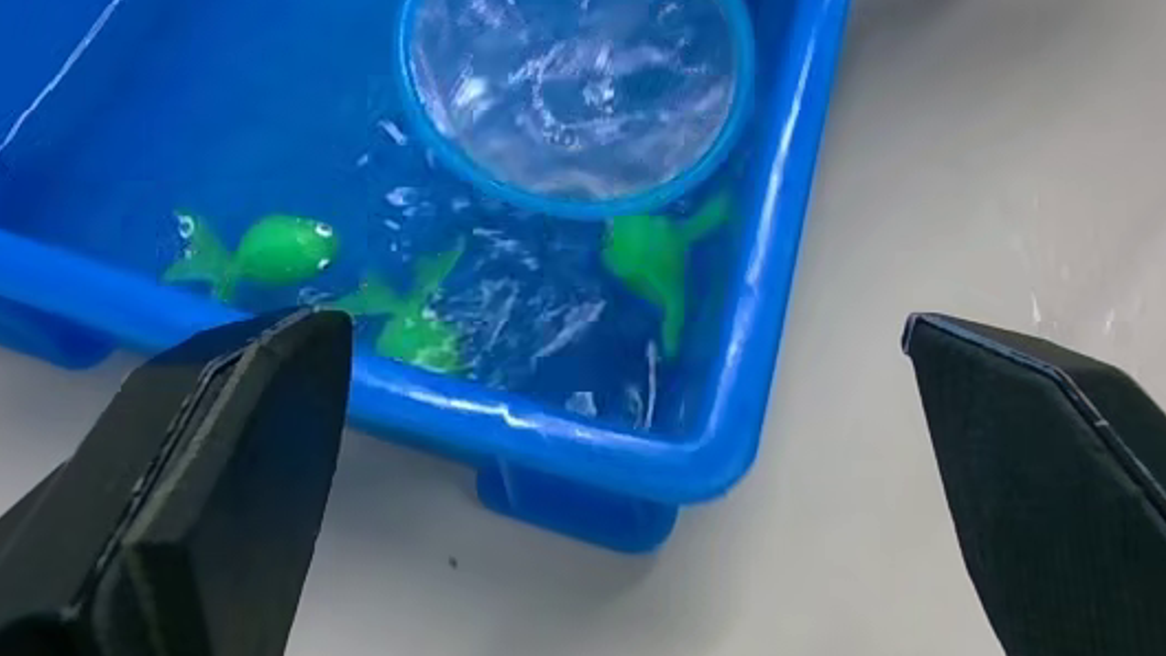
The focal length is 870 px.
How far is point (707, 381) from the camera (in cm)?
14.4
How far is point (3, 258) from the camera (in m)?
0.15
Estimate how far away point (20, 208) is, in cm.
20.6
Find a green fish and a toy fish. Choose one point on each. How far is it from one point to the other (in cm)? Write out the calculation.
Green fish: pixel (284, 252), depth ≈ 19.7 cm
Toy fish: pixel (416, 335), depth ≈ 19.6 cm
Offset across the image ≈ 3.6 cm
Depth offset = 19.7 - 19.6 = 0.1 cm
Total distance = sqrt(offset across the image^2 + depth offset^2) = sqrt(3.6^2 + 0.1^2) = 3.6 cm
